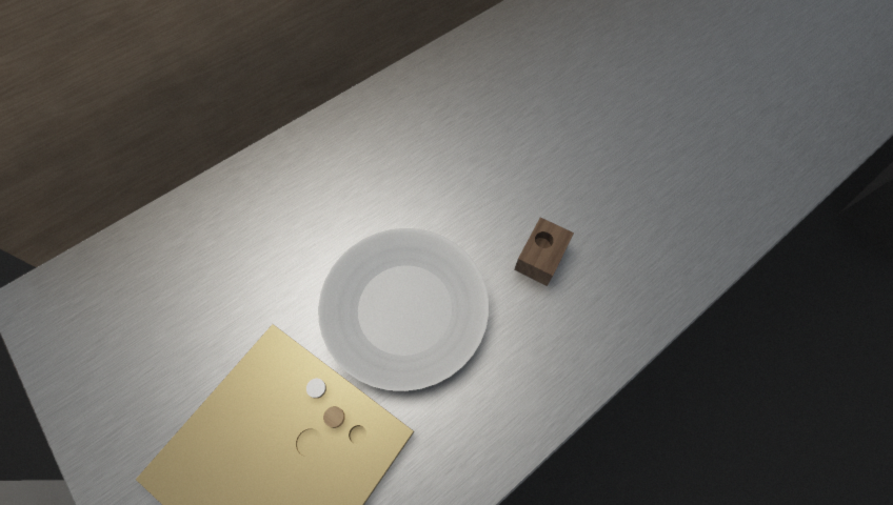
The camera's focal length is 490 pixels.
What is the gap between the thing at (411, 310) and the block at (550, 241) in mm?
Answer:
44
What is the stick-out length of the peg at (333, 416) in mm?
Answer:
9
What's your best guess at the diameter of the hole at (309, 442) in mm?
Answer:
27
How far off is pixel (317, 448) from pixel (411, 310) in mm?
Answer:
174
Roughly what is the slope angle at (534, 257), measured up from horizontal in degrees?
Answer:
0
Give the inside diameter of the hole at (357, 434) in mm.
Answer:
18
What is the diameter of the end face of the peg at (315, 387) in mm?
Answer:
20
